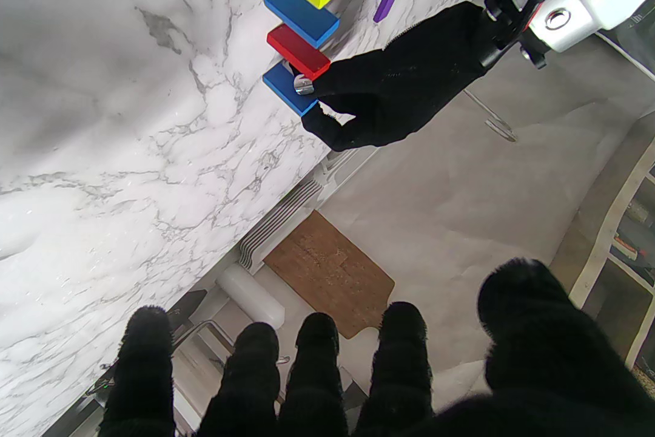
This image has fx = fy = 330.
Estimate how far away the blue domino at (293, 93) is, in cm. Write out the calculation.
Actual size ~ 4.6 cm
Opposite edges: (270, 68), (308, 110)
Size in the image = sqrt((308 - 270)**2 + (110 - 68)**2) = 57 px
Depth = focal length * actual size / size in the image = 330 * 4.6 / 57 = 26.6 cm
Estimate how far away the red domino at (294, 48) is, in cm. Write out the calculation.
Actual size ~ 4.5 cm
Opposite edges: (272, 30), (323, 72)
Size in the image = sqrt((323 - 272)**2 + (72 - 30)**2) = 66 px
Depth = focal length * actual size / size in the image = 330 * 4.5 / 66 = 22.5 cm
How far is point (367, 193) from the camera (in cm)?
79.4
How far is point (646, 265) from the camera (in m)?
0.73
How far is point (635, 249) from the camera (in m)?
0.74
